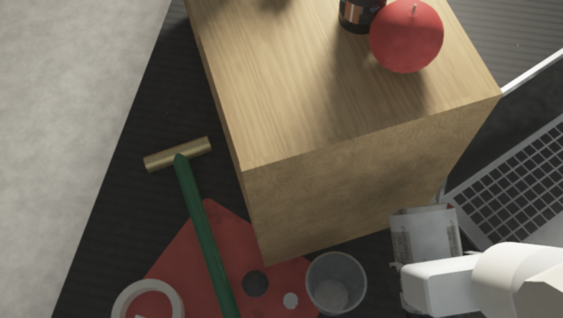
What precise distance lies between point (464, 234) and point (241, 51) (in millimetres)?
480

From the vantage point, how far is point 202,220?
77.1cm

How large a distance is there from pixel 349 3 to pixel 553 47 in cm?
63.6

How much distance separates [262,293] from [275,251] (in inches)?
2.79

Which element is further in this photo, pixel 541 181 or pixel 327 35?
pixel 541 181

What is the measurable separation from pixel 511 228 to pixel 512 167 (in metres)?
0.10

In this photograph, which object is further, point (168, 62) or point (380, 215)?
point (168, 62)

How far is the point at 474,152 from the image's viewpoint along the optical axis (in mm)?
735

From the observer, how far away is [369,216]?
2.272 ft

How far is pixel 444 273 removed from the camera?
394mm

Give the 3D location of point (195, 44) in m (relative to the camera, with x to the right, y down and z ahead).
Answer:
(-0.164, -0.219, 0.951)

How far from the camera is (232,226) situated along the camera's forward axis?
2.598 feet

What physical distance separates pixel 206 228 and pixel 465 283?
45.4 cm

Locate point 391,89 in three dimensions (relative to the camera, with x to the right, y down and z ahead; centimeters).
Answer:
(10.4, -6.5, 47.2)

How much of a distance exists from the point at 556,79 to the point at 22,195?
1.77 m

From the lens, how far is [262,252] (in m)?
0.68

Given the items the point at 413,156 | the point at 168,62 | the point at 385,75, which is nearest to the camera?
the point at 385,75

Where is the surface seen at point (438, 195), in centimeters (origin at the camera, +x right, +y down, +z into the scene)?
(24.4, 5.6, 77.7)

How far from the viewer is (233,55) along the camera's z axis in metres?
0.49

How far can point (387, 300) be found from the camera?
737 millimetres

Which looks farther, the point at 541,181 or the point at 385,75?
the point at 541,181

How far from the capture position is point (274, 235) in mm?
634

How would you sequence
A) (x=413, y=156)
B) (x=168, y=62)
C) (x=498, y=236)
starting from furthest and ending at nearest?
(x=168, y=62) > (x=498, y=236) > (x=413, y=156)
